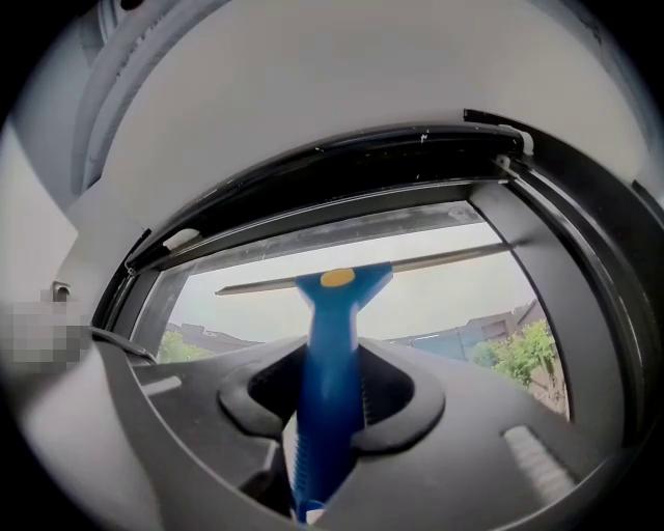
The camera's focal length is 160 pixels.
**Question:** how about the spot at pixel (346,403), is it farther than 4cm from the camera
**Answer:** yep

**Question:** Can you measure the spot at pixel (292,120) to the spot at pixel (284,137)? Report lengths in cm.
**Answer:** 2.7cm

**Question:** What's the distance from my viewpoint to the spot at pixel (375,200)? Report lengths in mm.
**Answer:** 187mm

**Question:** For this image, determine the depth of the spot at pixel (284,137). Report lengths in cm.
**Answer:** 19.2cm

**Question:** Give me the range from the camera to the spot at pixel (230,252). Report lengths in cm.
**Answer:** 25.6cm

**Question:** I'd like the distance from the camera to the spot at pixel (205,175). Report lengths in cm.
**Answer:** 22.4cm

